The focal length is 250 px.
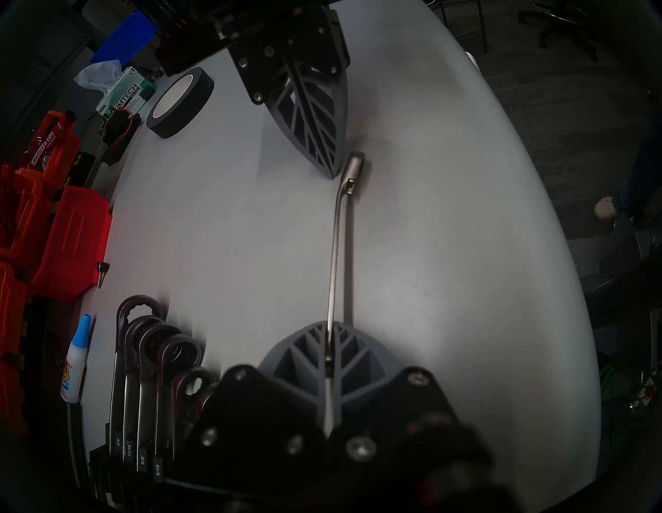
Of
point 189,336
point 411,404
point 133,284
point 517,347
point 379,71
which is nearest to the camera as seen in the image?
point 411,404

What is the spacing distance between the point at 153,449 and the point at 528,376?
0.704 feet

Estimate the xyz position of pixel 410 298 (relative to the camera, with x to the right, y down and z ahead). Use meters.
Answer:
(0.040, 0.020, 0.122)

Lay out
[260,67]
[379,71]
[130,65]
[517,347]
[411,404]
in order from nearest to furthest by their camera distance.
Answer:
[411,404] < [517,347] < [260,67] < [379,71] < [130,65]

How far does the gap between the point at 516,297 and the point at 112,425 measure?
10.65 inches

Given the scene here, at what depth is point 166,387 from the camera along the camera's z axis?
0.459 feet

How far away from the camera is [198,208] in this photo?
0.219 meters

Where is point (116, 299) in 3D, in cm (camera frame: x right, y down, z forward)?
(-22.5, 4.4, 23.4)

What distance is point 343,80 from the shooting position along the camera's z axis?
122 mm

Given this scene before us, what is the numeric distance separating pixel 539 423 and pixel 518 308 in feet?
0.164

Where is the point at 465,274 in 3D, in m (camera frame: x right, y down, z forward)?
(0.064, 0.008, 0.115)

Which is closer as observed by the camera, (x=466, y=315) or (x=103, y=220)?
(x=466, y=315)

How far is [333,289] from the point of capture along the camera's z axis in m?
0.129

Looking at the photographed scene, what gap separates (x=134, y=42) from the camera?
381 mm

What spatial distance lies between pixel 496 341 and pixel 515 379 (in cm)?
1.8

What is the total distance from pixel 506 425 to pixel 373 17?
0.350 m

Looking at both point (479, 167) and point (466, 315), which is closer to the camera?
point (466, 315)

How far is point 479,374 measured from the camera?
0.099 metres

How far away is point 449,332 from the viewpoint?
0.361ft

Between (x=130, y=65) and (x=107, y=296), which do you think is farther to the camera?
(x=130, y=65)

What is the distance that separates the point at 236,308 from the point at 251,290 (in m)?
0.016

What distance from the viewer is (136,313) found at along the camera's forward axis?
20.9 centimetres

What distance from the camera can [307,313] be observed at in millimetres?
141
